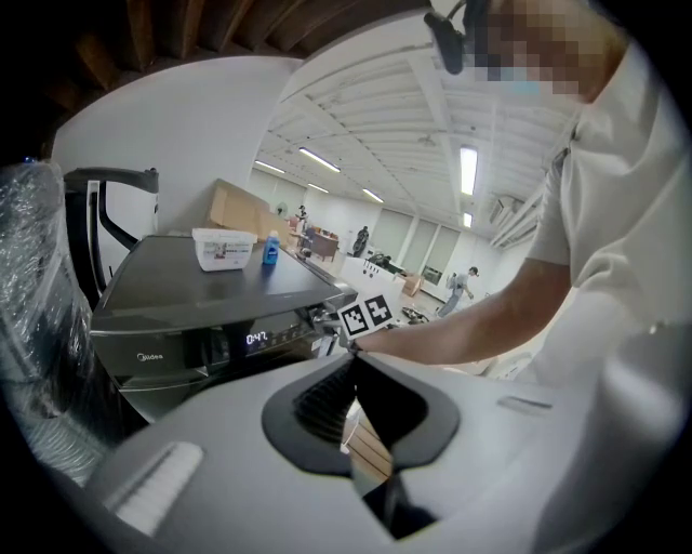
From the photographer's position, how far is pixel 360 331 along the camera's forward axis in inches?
11.42

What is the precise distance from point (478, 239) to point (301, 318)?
17.469 ft

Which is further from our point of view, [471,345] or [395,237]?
[395,237]

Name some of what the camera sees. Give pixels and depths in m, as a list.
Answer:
- forearm [476,326]: 0.223 m

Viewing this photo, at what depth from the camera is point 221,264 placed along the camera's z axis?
14.01 inches

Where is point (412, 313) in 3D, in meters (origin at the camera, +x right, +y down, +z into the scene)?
(1.332, 0.825, 3.282)

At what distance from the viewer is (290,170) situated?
4802 millimetres

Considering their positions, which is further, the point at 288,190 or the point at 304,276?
the point at 288,190

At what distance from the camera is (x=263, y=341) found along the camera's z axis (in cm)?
30.4

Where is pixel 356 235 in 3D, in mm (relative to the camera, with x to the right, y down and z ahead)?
(209, -1233, 5043)

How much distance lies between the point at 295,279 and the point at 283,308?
16.9 centimetres

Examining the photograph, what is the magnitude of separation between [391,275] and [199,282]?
129.40 inches

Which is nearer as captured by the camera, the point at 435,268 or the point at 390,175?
the point at 390,175

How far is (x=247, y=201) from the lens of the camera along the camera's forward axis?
3.021ft

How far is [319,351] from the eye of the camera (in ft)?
1.646

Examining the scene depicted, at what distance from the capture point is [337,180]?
4756mm

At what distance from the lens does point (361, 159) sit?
126.81 inches

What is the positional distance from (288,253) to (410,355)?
2.066 ft
